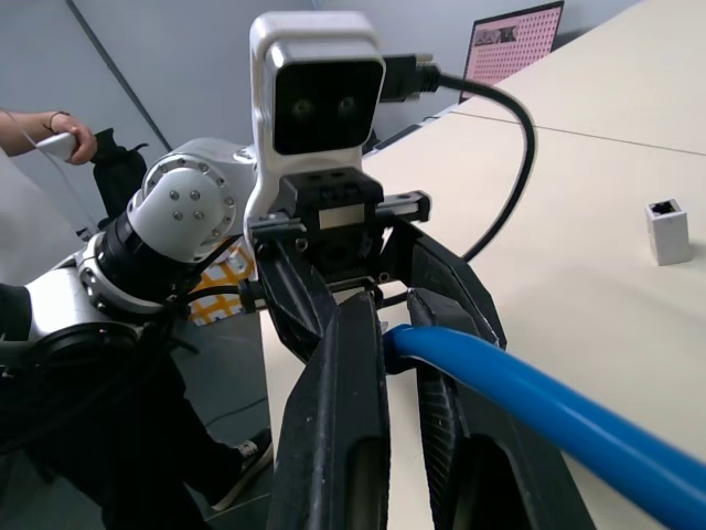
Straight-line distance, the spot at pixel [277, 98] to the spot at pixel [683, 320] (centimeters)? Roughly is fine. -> 22
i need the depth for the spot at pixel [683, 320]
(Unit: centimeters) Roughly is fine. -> 22
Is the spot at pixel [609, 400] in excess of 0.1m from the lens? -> yep
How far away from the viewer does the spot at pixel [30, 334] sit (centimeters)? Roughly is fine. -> 25
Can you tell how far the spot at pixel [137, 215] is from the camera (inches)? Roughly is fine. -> 9
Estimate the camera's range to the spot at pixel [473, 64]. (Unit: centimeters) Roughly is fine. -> 96
